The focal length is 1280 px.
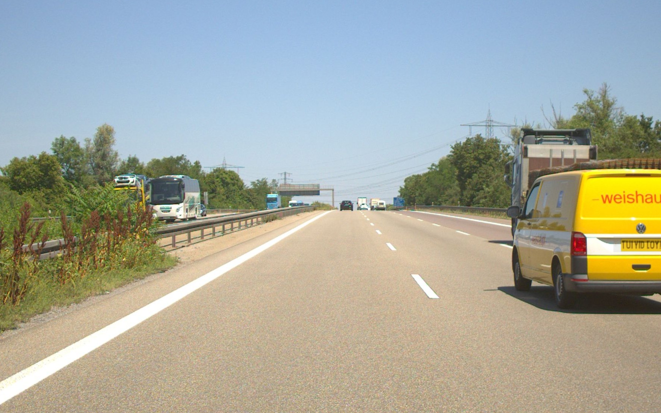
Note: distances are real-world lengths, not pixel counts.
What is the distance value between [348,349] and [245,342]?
3.95 ft

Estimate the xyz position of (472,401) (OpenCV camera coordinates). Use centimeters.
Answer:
(105, 144, 954)

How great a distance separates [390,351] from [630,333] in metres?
3.46

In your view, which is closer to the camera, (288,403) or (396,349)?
(288,403)

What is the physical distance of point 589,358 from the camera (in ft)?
40.5

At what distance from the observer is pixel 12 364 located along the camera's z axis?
11.5m

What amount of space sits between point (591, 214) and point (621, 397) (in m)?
6.91

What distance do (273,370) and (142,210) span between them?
15940 millimetres

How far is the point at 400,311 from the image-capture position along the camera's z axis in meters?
17.0

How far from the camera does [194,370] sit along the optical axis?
1124 centimetres

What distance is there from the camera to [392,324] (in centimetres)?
1535

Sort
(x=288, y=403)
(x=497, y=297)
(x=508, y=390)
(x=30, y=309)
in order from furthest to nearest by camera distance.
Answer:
(x=497, y=297), (x=30, y=309), (x=508, y=390), (x=288, y=403)

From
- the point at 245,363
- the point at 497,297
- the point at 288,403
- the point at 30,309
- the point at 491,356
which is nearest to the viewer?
the point at 288,403

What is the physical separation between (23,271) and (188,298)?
2.76 meters

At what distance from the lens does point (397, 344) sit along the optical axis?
13.2 m

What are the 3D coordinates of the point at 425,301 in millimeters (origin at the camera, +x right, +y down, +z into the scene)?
(1372, 1366, 18567)

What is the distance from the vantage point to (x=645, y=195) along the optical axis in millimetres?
15796

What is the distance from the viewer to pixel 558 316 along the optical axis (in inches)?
655

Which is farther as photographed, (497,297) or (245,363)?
(497,297)

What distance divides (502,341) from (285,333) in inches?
95.6

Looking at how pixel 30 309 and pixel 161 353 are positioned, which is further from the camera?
pixel 30 309

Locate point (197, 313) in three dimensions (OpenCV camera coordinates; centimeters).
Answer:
(-173, 137, 1667)

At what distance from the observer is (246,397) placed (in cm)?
966
